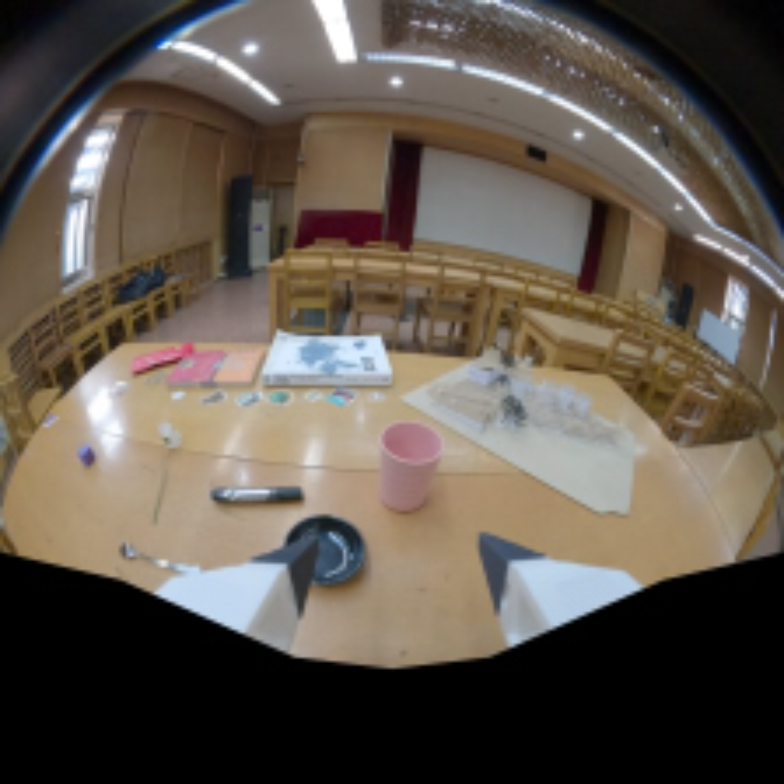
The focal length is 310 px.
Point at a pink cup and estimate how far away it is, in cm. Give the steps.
Position in the image: (411, 449)
Edge pixels: (413, 425), (413, 509)
Span in the image = 509 - 425 = 84 px
Real span ≈ 11.3 cm
Depth = focal length * real span / span in the image = 310 * 11.3 / 84 = 41.7 cm
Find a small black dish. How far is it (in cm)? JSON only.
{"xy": [341, 547], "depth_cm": 33.0}
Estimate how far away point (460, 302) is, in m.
2.422
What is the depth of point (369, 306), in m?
2.482
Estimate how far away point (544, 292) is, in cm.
236.7
